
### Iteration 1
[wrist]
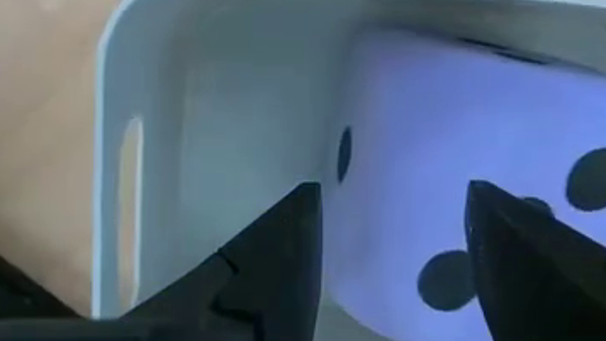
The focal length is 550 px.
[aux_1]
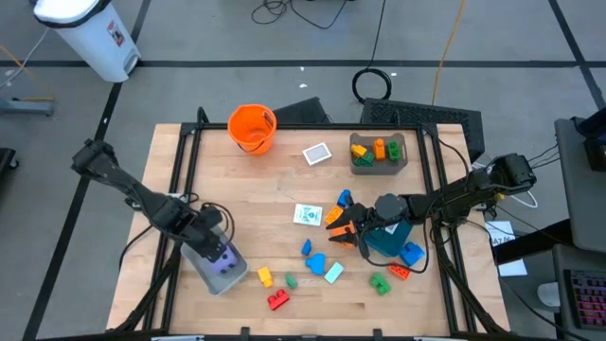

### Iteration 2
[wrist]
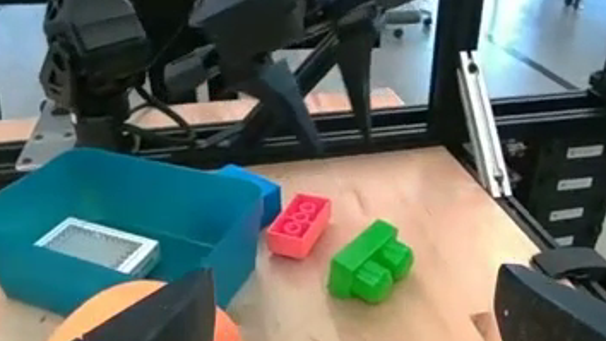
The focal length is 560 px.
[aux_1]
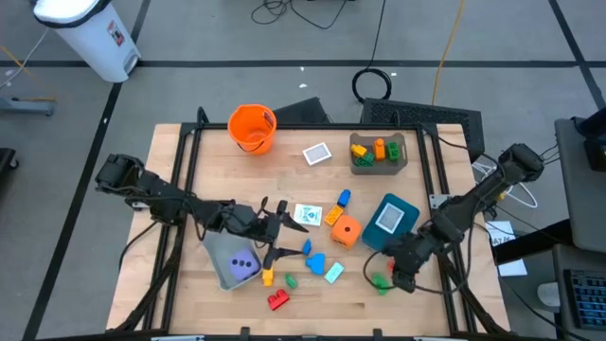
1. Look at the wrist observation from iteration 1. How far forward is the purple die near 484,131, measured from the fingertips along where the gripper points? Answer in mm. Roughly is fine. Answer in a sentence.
The approach depth from the fingertips to the purple die near 484,131 is about 18 millimeters.
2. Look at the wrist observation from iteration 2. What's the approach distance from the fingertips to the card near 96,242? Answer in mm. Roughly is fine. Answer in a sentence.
Measured along the approach axis, the fingertips are short of the card near 96,242 by 277 millimeters.
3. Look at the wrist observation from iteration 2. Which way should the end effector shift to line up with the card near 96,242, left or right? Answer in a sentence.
Aligning the TCP with the card near 96,242 requires a shift to the left.
